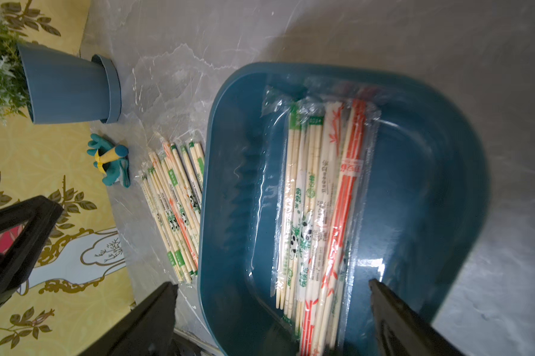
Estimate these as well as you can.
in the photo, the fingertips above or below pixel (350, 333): above
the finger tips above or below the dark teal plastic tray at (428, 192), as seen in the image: below
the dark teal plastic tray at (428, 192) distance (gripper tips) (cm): 12.0
